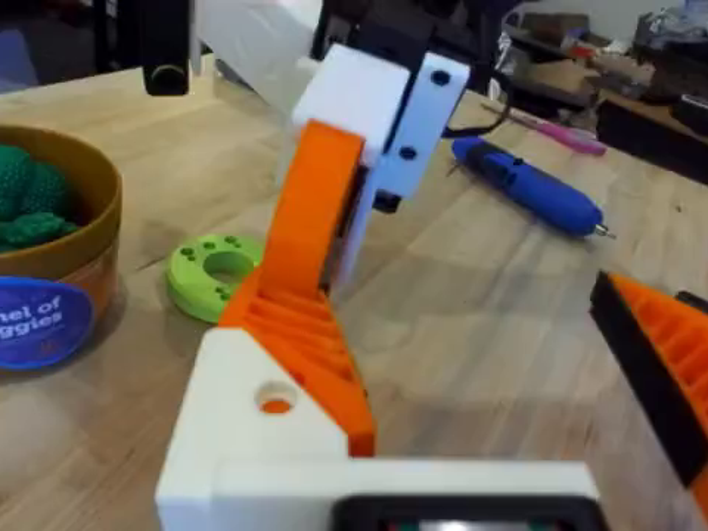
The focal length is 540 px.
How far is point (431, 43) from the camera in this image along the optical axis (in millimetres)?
219

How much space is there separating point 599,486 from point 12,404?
355 millimetres

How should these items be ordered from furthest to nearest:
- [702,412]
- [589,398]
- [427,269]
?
[427,269]
[589,398]
[702,412]

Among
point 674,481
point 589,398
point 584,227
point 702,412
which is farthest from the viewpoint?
point 584,227

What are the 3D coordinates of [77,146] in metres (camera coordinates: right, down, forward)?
(-0.174, -0.075, 0.335)

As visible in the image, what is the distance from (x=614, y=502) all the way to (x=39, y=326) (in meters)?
0.354

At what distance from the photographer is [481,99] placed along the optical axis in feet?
3.106

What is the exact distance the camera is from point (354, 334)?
0.402 metres

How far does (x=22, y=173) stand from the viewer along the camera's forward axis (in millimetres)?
309

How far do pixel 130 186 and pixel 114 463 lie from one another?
0.285 m

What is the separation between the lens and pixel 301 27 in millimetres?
250

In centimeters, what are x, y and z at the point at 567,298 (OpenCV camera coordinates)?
(20.1, 3.1, 51.0)

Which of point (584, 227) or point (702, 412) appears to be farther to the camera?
point (584, 227)

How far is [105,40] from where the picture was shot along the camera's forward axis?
275.9 centimetres

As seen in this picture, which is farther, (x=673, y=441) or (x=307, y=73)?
(x=307, y=73)

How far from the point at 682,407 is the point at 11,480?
0.287 metres

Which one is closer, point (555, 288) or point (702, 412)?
point (702, 412)

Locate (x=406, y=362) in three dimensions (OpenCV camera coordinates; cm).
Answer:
(3.8, 7.1, 39.2)

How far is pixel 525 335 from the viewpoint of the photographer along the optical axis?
1.474ft

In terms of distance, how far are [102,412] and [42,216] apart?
0.370 ft

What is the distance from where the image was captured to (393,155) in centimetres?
24.2

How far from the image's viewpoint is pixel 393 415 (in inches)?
13.77

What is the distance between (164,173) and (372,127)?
15.66 inches
